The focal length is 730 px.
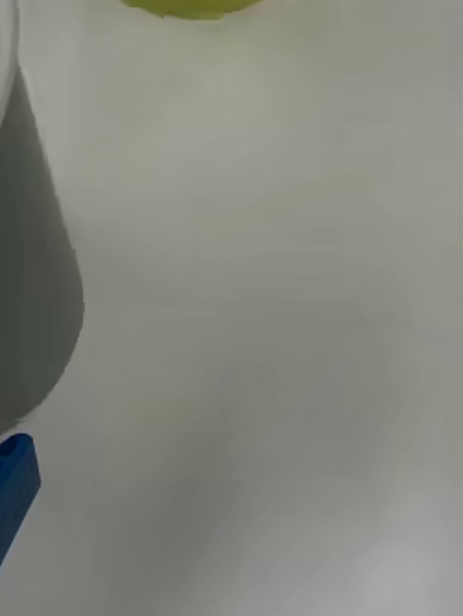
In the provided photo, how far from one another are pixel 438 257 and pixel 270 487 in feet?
0.55

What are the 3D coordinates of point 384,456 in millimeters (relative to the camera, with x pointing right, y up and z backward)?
(82, -79, -389)

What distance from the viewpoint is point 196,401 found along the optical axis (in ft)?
1.32

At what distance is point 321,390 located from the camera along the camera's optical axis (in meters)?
0.40

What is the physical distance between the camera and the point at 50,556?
0.38 meters

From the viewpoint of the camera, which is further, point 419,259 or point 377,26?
point 377,26

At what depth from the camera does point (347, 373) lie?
0.40m

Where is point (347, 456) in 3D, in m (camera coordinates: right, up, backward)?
(0.062, -0.079, -0.389)

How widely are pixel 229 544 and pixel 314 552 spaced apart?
4.3 cm

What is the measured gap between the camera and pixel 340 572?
1.216 ft

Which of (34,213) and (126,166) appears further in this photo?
(126,166)

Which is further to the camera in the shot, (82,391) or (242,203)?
(242,203)

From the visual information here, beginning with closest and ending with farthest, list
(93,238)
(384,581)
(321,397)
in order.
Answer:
1. (384,581)
2. (321,397)
3. (93,238)

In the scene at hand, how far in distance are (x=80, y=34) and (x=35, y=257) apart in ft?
0.85

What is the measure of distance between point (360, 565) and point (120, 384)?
15.7 centimetres

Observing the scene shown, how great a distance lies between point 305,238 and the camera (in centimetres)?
43.2

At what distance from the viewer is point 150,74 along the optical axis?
0.47 m

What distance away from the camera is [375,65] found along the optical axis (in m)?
0.47

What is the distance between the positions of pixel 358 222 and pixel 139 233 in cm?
13.2

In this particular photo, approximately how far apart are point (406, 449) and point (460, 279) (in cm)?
10.6

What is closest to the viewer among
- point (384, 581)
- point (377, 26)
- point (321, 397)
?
point (384, 581)

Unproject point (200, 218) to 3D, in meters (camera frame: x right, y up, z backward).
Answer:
(-0.018, 0.054, -0.438)

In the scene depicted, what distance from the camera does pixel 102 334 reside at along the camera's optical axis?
1.362ft
